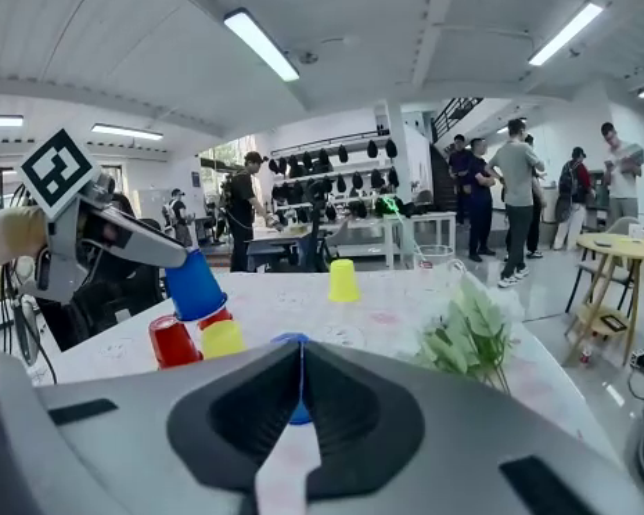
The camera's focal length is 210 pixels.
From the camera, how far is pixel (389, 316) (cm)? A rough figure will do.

37 cm or so.

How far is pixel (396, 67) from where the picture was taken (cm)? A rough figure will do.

The depth is 228 cm.

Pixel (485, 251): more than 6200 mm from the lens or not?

no

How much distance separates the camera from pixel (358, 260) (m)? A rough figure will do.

The camera is 3.40 m from pixel (358, 260).

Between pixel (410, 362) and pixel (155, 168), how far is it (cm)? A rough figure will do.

My estimate is 567 cm.

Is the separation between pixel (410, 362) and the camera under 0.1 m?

no

